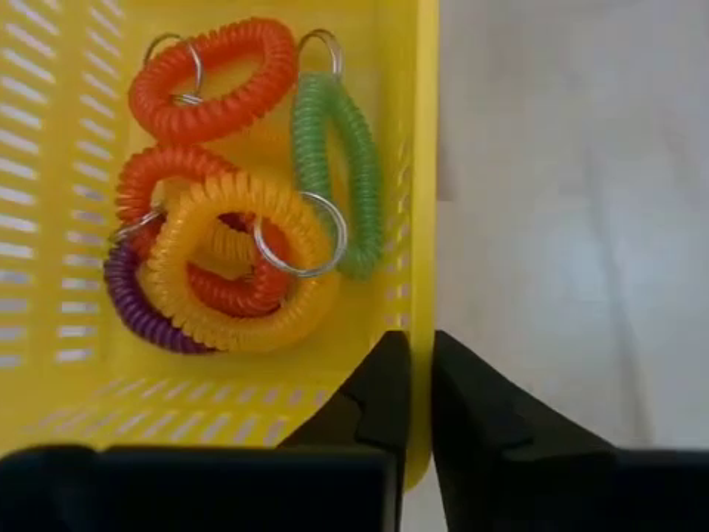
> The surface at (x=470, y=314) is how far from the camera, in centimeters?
I'd say 14.5 centimeters.
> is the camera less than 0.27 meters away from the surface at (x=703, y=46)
Yes.
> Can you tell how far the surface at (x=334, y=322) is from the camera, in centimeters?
The surface at (x=334, y=322) sits about 15.1 centimeters away.
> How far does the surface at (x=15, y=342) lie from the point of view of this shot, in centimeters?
It's roughly 13.4 centimeters from the lens.
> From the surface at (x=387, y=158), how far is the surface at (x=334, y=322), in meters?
0.053 meters or so.
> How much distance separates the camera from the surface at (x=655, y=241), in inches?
5.4 inches, roughly.
